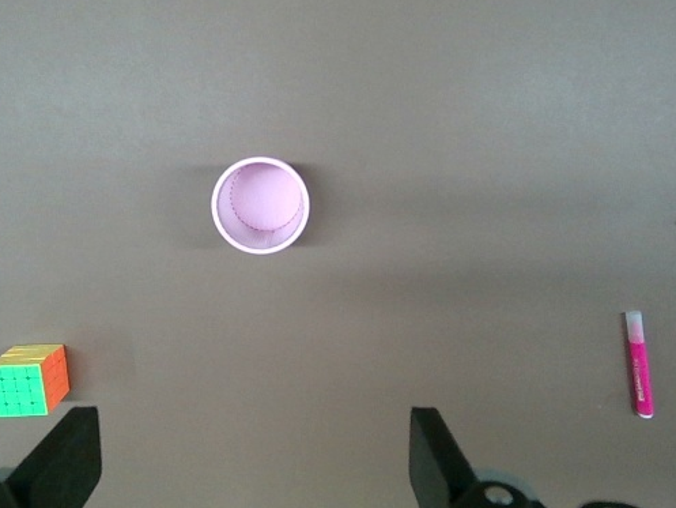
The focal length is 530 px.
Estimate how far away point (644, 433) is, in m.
0.631
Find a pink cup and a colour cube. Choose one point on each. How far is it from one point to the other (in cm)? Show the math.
Pink cup: at (261, 195), depth ≈ 57.5 cm
Colour cube: at (29, 382), depth ≈ 56.4 cm
Difference in the image plane ≈ 32.1 cm
Depth difference = 57.5 - 56.4 = 1.1 cm
Distance = sqrt(difference in the image plane^2 + depth difference^2) = sqrt(32.1^2 + 1.1^2) = 32.1 cm
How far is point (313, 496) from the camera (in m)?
0.651
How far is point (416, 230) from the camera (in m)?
0.589
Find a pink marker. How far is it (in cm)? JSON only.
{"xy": [642, 388], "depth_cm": 61.2}
